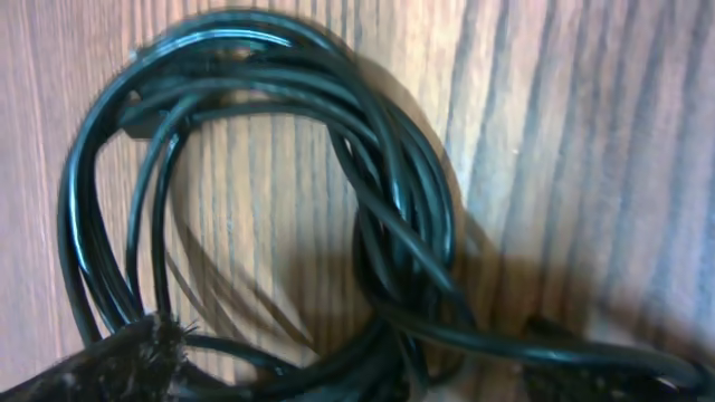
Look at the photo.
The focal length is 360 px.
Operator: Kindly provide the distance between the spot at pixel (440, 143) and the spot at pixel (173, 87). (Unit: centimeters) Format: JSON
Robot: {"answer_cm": 9.3}
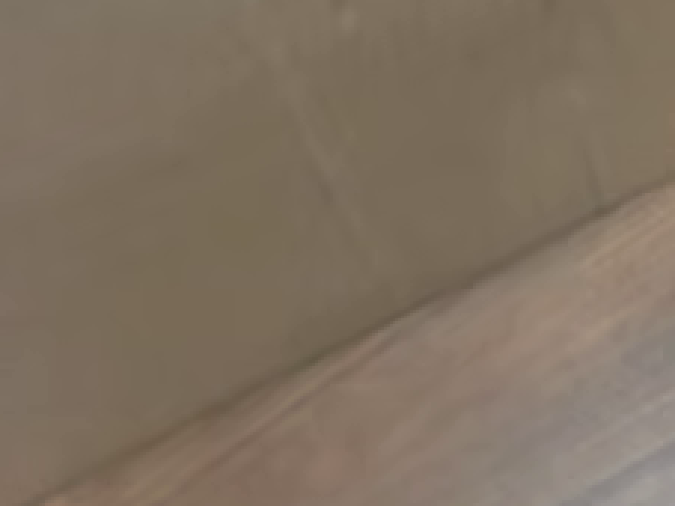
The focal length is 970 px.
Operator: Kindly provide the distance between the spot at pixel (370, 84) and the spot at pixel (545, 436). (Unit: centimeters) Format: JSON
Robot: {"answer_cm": 22.1}
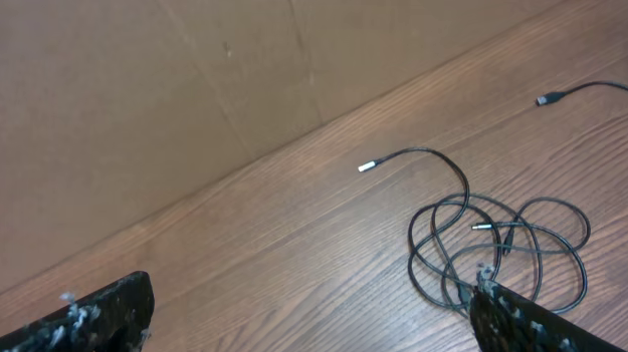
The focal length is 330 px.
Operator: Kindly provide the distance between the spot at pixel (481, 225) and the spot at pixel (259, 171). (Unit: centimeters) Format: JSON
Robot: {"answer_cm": 37.6}
